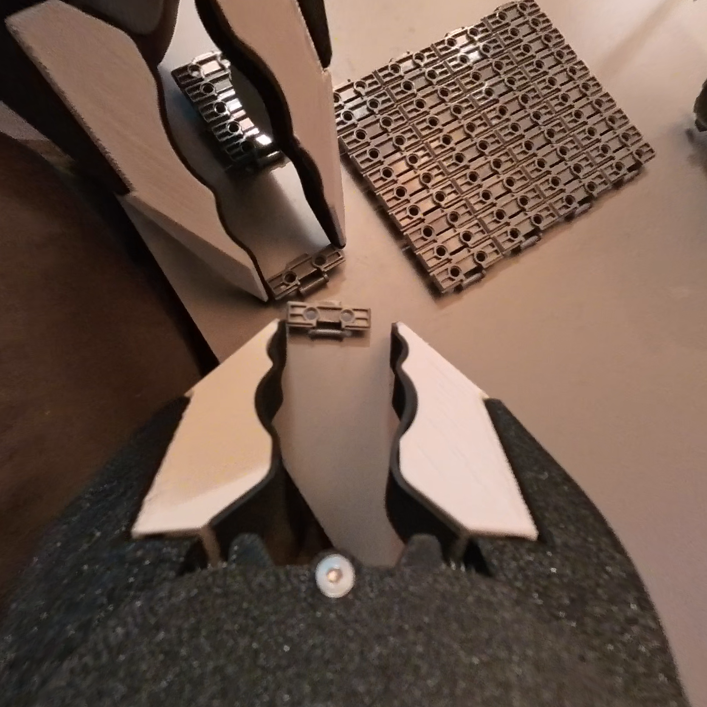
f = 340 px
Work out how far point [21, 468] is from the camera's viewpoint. The camera is 9.5 cm from point [21, 468].
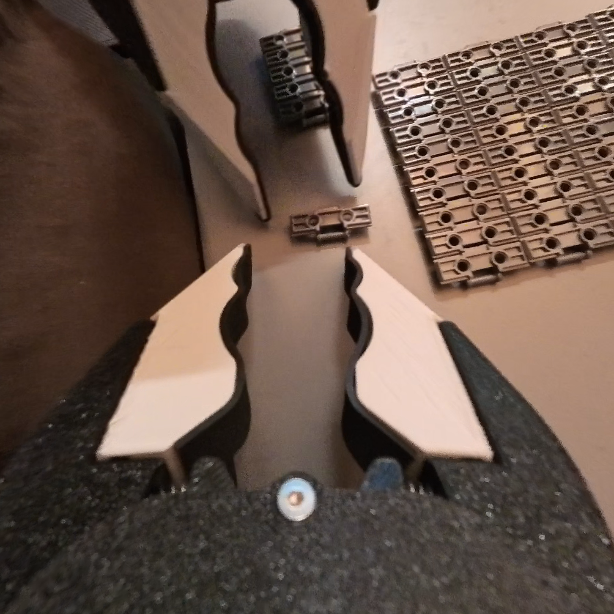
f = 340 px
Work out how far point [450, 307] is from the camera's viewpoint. The camera is 15.3 cm from point [450, 307].
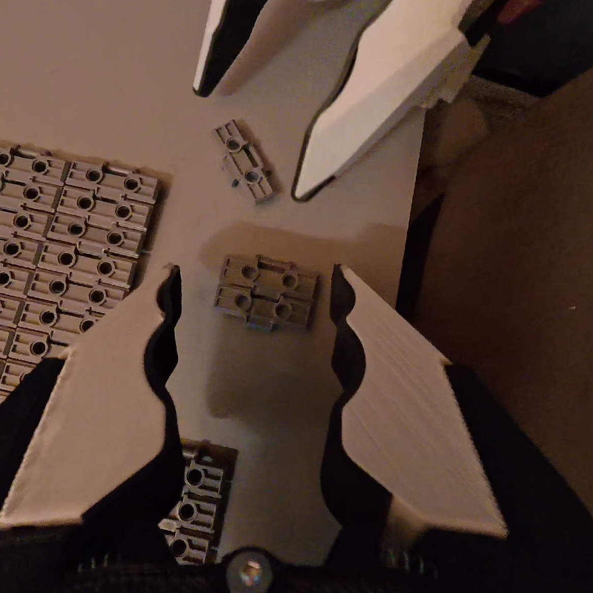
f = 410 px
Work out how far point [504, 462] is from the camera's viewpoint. The camera is 7.3 cm from point [504, 462].
